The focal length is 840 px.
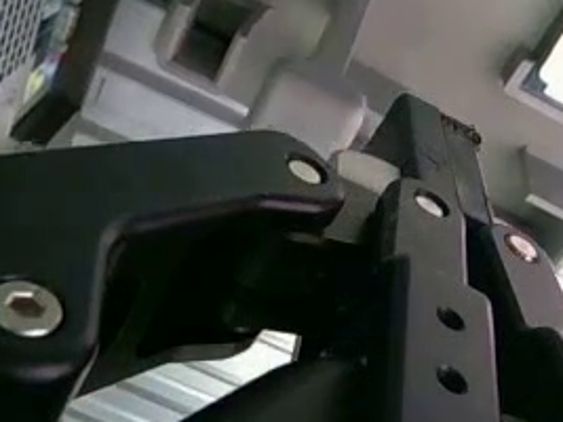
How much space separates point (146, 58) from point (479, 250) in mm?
294

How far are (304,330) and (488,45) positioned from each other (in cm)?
26.2

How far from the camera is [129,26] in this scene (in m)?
0.39

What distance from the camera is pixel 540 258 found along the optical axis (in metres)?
0.13

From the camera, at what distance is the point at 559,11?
1.104 feet

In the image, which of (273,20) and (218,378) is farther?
(218,378)

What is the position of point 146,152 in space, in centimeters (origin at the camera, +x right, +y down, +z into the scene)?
(-1.6, -0.7, 10.4)

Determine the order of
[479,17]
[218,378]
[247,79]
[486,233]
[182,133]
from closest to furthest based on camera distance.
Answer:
[486,233], [479,17], [247,79], [182,133], [218,378]

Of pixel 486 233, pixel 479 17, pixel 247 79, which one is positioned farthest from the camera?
pixel 247 79

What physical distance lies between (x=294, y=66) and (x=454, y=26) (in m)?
0.14

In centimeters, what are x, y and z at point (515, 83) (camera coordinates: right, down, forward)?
(9.9, -5.4, 34.6)

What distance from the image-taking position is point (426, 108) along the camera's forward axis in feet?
0.54

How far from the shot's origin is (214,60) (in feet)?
1.16

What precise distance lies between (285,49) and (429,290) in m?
0.29

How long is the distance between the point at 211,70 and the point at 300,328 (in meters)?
0.24

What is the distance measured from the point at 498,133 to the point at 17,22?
20.6cm

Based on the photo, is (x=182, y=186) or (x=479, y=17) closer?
(x=182, y=186)

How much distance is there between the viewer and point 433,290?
97 millimetres

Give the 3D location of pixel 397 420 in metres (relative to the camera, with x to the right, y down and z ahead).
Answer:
(0.010, 0.019, 0.075)

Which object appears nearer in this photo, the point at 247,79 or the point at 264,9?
the point at 264,9

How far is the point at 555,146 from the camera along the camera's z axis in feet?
1.21

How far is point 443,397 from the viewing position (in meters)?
0.08

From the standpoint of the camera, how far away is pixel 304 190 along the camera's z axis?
0.365 ft
